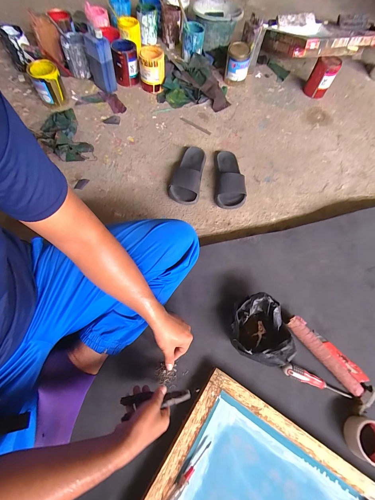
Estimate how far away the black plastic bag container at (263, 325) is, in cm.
59.7
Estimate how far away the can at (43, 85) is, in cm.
90.3
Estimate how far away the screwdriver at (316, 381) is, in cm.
58.9
